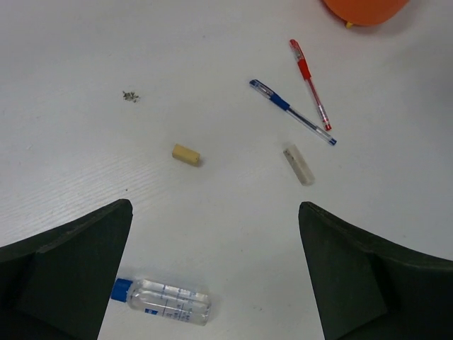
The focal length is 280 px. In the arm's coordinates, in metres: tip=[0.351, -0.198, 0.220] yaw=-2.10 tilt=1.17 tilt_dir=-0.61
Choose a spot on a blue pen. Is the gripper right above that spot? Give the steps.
Blue pen: pixel (291, 112)
Where the gripper would land: (190, 231)
Offset right in the picture ≈ 0.136 m
Offset up in the picture ≈ 0.166 m
Picture right, in the arm's axes = (cos(yaw), sin(yaw)) = (cos(-2.10), sin(-2.10)) = (-0.505, -0.863)
Picture up, in the arm's axes = (-sin(yaw), cos(yaw)) = (0.863, -0.505)
Move = offset right × picture right + offset up × picture up = 0.136 × (-0.505, -0.863) + 0.166 × (0.863, -0.505) = (0.075, -0.201) m
Target = tip + move = (0.351, -0.198) + (0.075, -0.201) = (0.426, -0.399) m
Length of the move = √(0.075² + (-0.201)²) = 0.215 m
Lined up (within 0.02 m)? 0.215 ≥ 0.02, so no
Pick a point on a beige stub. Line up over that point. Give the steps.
Beige stub: pixel (186, 154)
Where the gripper would land: (190, 231)
Offset right in the picture ≈ -0.009 m
Offset up in the picture ≈ 0.089 m
Picture right, in the arm's axes = (cos(yaw), sin(yaw)) = (cos(-2.10), sin(-2.10)) = (-0.505, -0.863)
Picture up, in the arm's axes = (-sin(yaw), cos(yaw)) = (0.863, -0.505)
Move = offset right × picture right + offset up × picture up = -0.009 × (-0.505, -0.863) + 0.089 × (0.863, -0.505) = (0.081, -0.037) m
Target = tip + move = (0.351, -0.198) + (0.081, -0.037) = (0.432, -0.235) m
Length of the move = √(0.081² + (-0.037)²) = 0.089 m
Lined up before moving (within 0.02 m)? 0.089 ≥ 0.02, so no
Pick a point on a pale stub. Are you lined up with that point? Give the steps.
Pale stub: pixel (298, 163)
Where the gripper would land: (190, 231)
Offset right in the picture ≈ 0.135 m
Offset up in the picture ≈ 0.087 m
Picture right, in the arm's axes = (cos(yaw), sin(yaw)) = (cos(-2.10), sin(-2.10)) = (-0.505, -0.863)
Picture up, in the arm's axes = (-sin(yaw), cos(yaw)) = (0.863, -0.505)
Move = offset right × picture right + offset up × picture up = 0.135 × (-0.505, -0.863) + 0.087 × (0.863, -0.505) = (0.007, -0.160) m
Target = tip + move = (0.351, -0.198) + (0.007, -0.160) = (0.358, -0.358) m
Length of the move = √(0.007² + (-0.160)²) = 0.160 m
Lined up (within 0.02 m)? 0.160 ≥ 0.02, so no
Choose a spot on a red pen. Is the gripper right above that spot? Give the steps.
Red pen: pixel (311, 83)
Where the gripper would land: (190, 231)
Offset right in the picture ≈ 0.167 m
Offset up in the picture ≈ 0.214 m
Picture right, in the arm's axes = (cos(yaw), sin(yaw)) = (cos(-2.10), sin(-2.10)) = (-0.505, -0.863)
Picture up, in the arm's axes = (-sin(yaw), cos(yaw)) = (0.863, -0.505)
Move = offset right × picture right + offset up × picture up = 0.167 × (-0.505, -0.863) + 0.214 × (0.863, -0.505) = (0.100, -0.252) m
Target = tip + move = (0.351, -0.198) + (0.100, -0.252) = (0.451, -0.450) m
Length of the move = √(0.100² + (-0.252)²) = 0.271 m
Lined up (within 0.02 m)? 0.271 ≥ 0.02, so no
